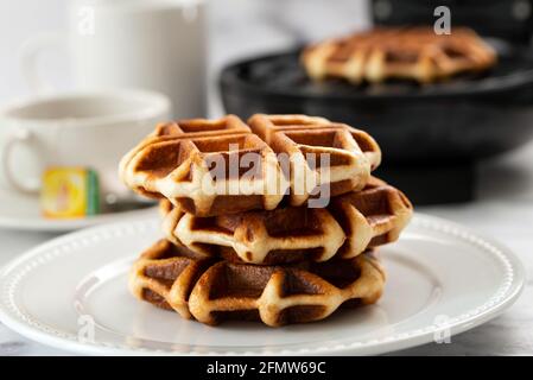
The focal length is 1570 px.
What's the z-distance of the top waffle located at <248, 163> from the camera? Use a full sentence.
The top waffle located at <248, 163> appears at a camera distance of 63.3 cm.
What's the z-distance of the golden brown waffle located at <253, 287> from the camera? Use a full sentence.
The golden brown waffle located at <253, 287> appears at a camera distance of 65.1 cm.
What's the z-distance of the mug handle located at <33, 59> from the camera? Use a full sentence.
The mug handle located at <33, 59> appears at a camera distance of 104.4 cm.
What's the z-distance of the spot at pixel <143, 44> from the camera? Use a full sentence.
The spot at pixel <143, 44> appears at a camera distance of 101.2 cm.
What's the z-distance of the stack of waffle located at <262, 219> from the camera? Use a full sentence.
The stack of waffle located at <262, 219> appears at a camera distance of 63.6 cm.
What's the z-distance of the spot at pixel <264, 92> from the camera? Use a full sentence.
The spot at pixel <264, 92> appears at a camera distance of 87.1 cm.
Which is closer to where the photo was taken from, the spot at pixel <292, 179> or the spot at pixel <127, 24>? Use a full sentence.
Of the spot at pixel <292, 179> and the spot at pixel <127, 24>, the camera is closer to the spot at pixel <292, 179>.
